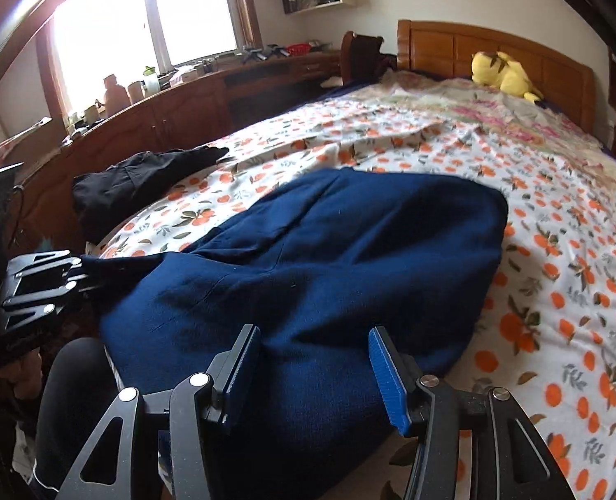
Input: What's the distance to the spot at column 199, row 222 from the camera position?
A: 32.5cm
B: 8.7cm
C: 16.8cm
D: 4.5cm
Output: A
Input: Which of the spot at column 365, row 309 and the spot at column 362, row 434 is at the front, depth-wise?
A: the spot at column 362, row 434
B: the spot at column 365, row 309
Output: A
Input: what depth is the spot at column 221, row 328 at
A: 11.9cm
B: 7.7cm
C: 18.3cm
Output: A
